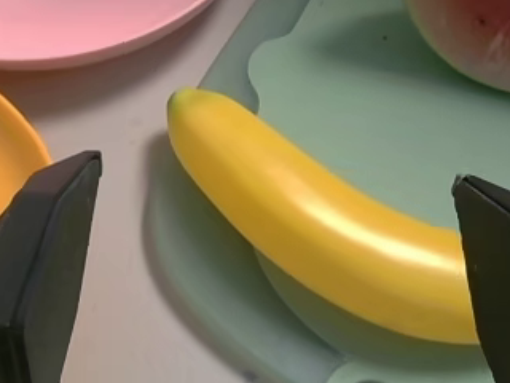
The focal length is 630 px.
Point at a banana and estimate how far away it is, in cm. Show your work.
Location: (383, 265)
Endpoints: (291, 275), (346, 183)
Span in pixels = sqrt((346 - 291)^2 + (275 - 183)^2) = 107 px
True span ≈ 3.5 cm
Depth = focal length * true span / span in pixels = 630 * 3.5 / 107 = 20.6 cm
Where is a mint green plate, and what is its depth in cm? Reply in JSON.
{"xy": [351, 85], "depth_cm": 26.8}
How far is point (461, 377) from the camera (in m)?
0.208
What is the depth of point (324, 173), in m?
0.213
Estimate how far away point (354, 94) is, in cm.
26.6
